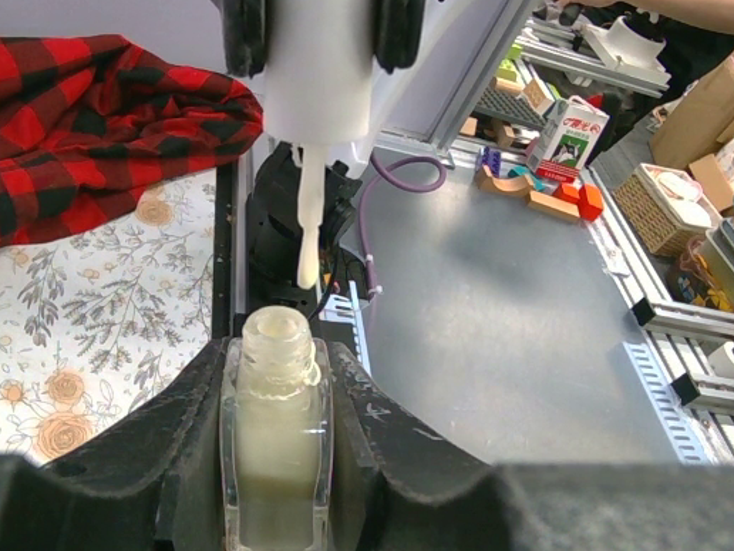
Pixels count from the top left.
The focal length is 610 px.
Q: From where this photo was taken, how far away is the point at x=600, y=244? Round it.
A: The point at x=600, y=244 sits about 90 centimeters away.
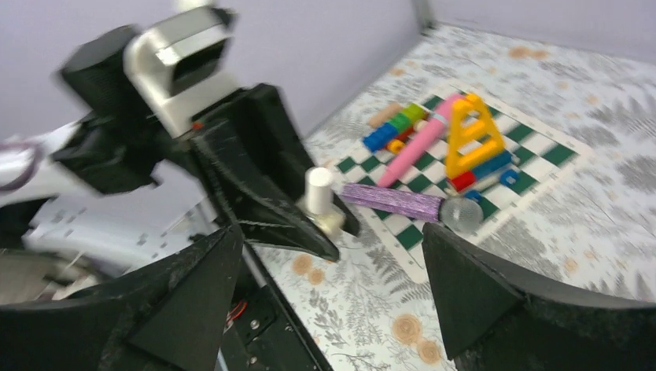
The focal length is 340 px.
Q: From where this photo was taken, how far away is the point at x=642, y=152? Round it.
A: The point at x=642, y=152 sits about 47 centimeters away.
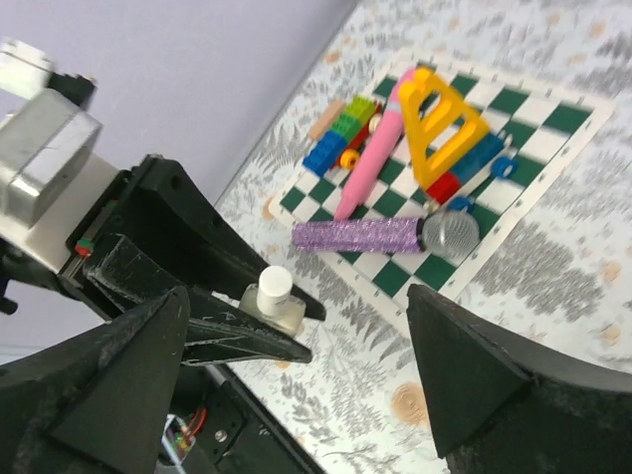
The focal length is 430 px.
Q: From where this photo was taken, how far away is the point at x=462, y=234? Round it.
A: The point at x=462, y=234 sits about 45 centimeters away.
